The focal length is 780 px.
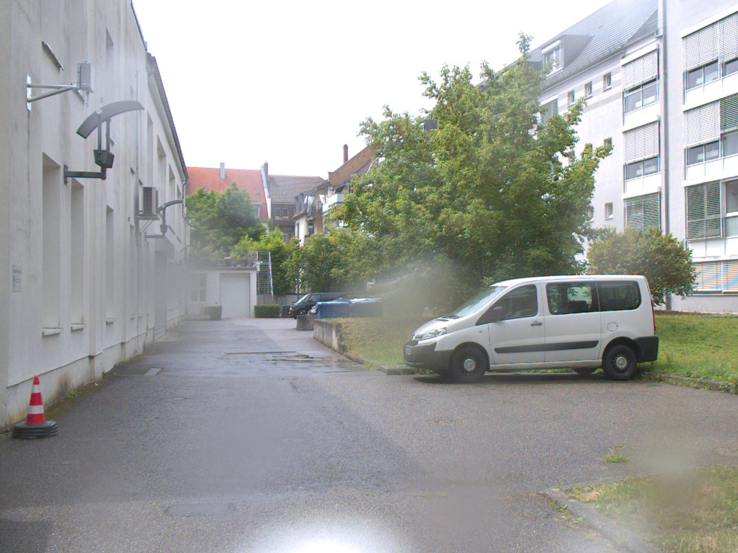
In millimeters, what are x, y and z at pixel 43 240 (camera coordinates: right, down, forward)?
(-4610, -484, 11227)

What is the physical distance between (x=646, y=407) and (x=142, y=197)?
15.0 m

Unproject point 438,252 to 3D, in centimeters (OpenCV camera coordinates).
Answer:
(203, -66, 2280)

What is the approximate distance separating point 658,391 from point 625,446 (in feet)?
16.2

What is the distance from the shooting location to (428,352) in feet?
46.9

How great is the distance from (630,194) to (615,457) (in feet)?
105

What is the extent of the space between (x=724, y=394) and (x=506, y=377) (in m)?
4.05

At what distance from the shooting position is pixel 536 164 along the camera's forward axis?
2193 cm

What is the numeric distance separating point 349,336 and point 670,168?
18.6 m

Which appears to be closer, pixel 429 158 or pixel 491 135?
pixel 491 135

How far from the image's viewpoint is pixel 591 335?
578 inches

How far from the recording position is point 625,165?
37335mm

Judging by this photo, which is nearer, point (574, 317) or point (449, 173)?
point (574, 317)

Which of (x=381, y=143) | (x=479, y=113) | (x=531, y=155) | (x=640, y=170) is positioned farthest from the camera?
(x=640, y=170)

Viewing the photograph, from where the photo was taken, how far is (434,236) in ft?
73.3

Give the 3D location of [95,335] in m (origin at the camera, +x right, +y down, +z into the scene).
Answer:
(-4.83, 1.00, 13.97)

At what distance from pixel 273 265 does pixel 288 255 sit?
1913 mm

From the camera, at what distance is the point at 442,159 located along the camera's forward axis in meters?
25.8

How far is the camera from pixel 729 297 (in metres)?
30.7

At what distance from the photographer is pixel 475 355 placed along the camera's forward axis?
14.3m

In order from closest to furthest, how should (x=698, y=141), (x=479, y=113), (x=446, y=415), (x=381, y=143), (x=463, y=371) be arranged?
1. (x=446, y=415)
2. (x=463, y=371)
3. (x=479, y=113)
4. (x=381, y=143)
5. (x=698, y=141)

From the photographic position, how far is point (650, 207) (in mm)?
37903
